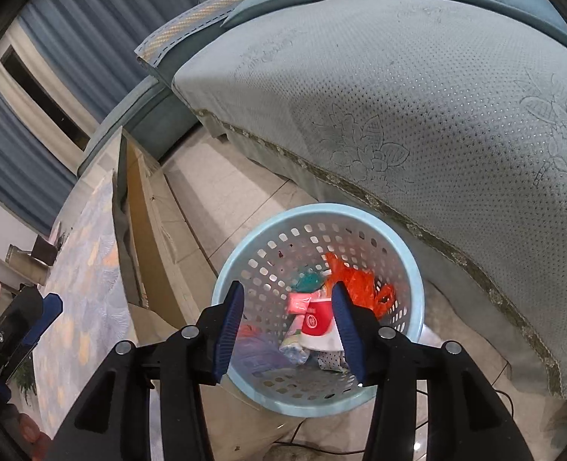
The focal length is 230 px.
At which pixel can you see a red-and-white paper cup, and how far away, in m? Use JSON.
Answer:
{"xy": [318, 323], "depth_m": 0.331}

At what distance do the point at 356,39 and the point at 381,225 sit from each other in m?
0.239

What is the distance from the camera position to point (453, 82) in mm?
124

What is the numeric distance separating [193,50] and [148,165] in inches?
22.21

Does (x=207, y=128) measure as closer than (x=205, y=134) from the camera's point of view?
Yes

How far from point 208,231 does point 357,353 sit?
75.7 cm

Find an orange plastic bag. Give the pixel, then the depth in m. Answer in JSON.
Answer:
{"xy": [360, 281], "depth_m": 0.315}

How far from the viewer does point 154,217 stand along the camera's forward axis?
1.703 ft

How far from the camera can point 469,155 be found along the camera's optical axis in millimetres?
133

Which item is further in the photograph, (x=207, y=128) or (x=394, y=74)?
(x=207, y=128)

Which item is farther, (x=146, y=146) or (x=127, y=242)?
(x=146, y=146)

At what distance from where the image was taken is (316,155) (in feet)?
1.221

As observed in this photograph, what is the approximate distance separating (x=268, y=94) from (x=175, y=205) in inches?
23.24

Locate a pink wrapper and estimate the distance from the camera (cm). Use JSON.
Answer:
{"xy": [299, 302], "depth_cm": 40.9}

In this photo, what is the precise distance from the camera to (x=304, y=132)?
13.07 inches

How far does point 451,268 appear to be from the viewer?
28.6 centimetres

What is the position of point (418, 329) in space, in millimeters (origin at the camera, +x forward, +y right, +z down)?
(192, 136, 101)

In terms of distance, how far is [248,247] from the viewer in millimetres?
339

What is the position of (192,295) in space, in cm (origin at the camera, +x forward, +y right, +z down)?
(36.2, -15.5, 11.0)

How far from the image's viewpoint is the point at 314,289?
0.427m
